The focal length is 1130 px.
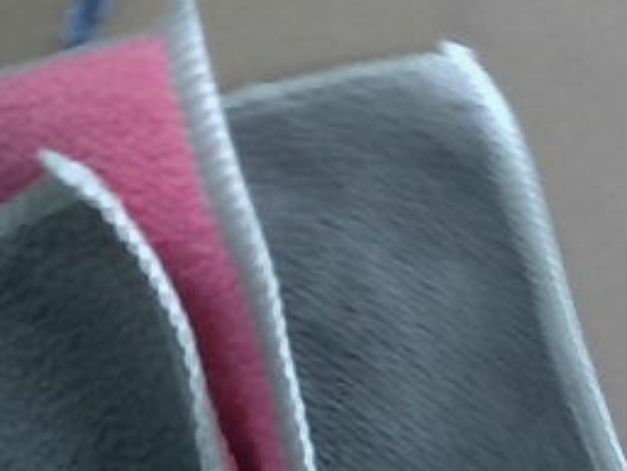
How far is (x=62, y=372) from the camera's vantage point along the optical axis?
0.635 feet

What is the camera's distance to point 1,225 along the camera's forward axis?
193mm

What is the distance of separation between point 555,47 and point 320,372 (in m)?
0.085

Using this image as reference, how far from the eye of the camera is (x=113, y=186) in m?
0.190

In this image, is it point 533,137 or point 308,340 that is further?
point 533,137

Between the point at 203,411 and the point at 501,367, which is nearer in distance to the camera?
the point at 203,411

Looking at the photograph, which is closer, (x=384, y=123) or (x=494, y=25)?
(x=384, y=123)

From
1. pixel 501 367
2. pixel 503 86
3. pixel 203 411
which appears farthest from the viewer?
pixel 503 86

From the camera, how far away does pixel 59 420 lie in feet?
0.636

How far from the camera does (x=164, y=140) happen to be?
0.631 ft

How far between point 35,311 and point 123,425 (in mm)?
25

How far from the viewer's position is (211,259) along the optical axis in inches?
7.38

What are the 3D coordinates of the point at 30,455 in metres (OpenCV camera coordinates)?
(-0.048, 0.037, 0.193)

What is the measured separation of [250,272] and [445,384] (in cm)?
4.4

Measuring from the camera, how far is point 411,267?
0.682 ft

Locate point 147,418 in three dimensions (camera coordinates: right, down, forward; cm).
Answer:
(-2.8, 3.1, 19.1)

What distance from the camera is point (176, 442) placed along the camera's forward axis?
0.190m

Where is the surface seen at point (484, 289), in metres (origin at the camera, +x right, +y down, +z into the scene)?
(0.031, 0.010, 0.209)

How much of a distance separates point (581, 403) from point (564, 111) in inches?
2.41

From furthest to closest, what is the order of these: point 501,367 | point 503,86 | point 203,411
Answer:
1. point 503,86
2. point 501,367
3. point 203,411

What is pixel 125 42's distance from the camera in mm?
207

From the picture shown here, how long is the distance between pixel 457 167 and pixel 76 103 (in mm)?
70

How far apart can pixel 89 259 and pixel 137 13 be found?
56mm
